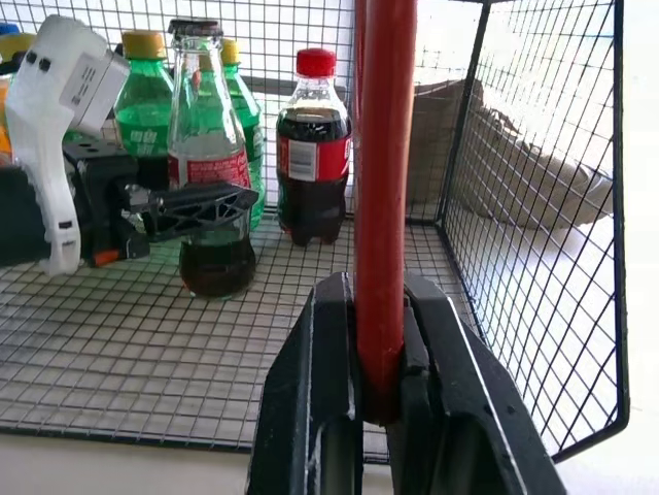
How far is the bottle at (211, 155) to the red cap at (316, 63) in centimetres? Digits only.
11.1
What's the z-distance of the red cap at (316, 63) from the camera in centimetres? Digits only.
29.8
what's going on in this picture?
a black gripper is holding a long red rod upright in front of a wire mesh basket with several soda bottles in it, while another robot gripper reaches in from the left.
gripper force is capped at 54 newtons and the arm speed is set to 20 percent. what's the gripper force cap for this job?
the gripper force is capped at 54 newtons.
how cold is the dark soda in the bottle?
i can't tell its temperature from a photo.
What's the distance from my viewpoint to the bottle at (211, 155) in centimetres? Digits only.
25.3
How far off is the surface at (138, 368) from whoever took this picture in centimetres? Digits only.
23.4
